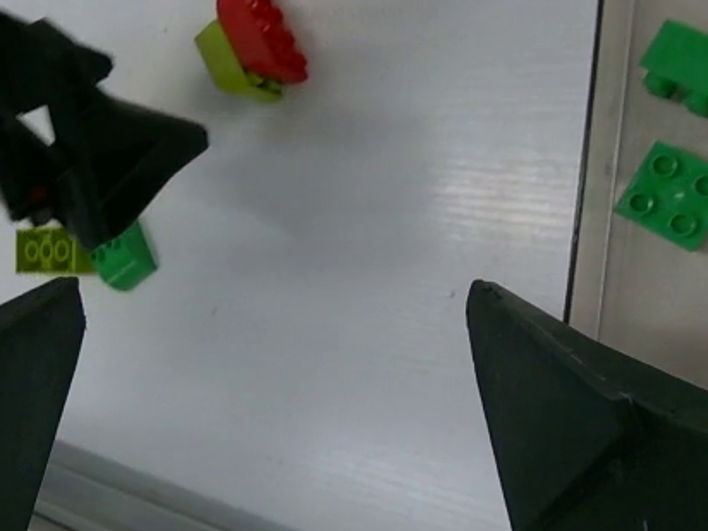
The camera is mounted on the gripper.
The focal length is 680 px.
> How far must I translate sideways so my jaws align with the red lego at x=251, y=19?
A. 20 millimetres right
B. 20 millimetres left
B.
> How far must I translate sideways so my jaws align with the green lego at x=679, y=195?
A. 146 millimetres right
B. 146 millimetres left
A.
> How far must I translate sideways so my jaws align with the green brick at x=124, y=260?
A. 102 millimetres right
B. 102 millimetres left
B.
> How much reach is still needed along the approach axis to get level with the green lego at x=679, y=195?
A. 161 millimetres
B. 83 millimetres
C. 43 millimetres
B.
